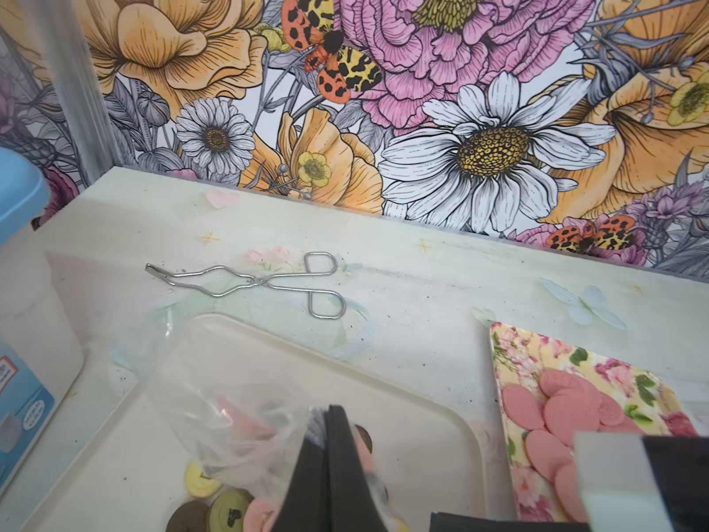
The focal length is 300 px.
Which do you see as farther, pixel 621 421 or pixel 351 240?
pixel 351 240

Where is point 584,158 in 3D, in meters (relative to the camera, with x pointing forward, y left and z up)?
(0.499, -0.361, 0.159)

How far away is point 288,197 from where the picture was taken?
21.14 inches

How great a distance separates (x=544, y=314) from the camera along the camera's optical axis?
45.3 cm

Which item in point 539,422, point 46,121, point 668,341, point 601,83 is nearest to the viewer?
point 539,422

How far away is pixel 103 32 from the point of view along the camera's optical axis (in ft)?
1.23

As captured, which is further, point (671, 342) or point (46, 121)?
point (671, 342)

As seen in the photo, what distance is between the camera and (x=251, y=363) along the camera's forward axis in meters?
0.30

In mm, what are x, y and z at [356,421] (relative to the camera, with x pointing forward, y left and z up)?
(284, 0, -136)

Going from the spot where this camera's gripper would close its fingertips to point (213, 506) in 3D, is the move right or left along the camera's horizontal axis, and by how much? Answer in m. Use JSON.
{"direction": "left", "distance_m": 0.096}

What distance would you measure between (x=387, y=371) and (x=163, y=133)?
49.1 cm

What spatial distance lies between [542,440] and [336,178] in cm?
42.3

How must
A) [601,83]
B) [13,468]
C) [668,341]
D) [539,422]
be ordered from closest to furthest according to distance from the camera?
[13,468], [539,422], [601,83], [668,341]

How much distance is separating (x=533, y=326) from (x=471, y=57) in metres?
0.35

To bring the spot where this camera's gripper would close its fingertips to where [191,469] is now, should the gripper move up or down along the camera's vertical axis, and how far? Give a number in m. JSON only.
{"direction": "down", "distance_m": 0.100}

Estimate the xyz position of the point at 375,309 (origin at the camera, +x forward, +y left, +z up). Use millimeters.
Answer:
(387, -25, -51)

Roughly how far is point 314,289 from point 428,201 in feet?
0.91

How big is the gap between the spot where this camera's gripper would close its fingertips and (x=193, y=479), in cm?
20.0

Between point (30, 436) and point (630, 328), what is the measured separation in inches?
27.37

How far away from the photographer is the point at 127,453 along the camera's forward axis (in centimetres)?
22.1

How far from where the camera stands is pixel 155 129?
18.13 inches

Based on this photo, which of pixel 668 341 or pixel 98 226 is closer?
pixel 98 226

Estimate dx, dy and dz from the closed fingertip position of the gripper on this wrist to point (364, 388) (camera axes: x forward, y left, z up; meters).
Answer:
(0.212, -0.016, -0.069)

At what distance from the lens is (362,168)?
0.51 m

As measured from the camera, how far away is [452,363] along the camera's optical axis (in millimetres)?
357

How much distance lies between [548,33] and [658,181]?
315 millimetres

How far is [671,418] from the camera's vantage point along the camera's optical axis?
36.8 centimetres
